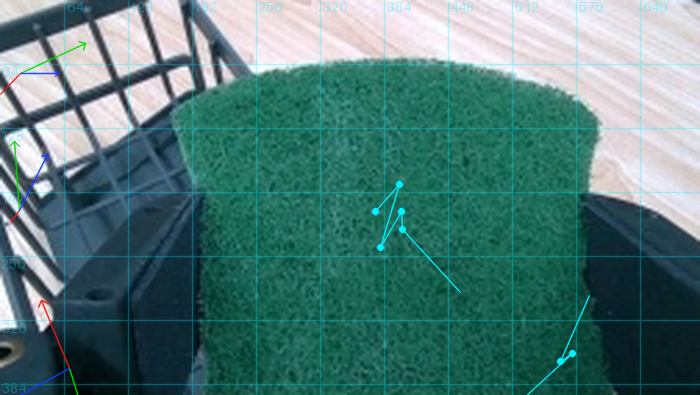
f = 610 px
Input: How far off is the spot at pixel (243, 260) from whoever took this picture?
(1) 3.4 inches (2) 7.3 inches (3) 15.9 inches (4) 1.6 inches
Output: 1
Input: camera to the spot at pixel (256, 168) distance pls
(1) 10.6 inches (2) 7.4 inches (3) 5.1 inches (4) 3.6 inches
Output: 4
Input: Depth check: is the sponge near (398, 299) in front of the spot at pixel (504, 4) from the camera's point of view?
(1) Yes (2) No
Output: 1
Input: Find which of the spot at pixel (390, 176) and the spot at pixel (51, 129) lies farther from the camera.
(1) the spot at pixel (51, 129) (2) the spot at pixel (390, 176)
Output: 1
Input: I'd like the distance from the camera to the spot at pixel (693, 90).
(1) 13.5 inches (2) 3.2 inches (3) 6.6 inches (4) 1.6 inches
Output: 1
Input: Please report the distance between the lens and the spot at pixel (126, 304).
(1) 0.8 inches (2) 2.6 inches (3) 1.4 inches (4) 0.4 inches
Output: 2
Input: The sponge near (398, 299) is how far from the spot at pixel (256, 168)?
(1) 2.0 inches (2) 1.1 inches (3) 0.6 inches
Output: 2
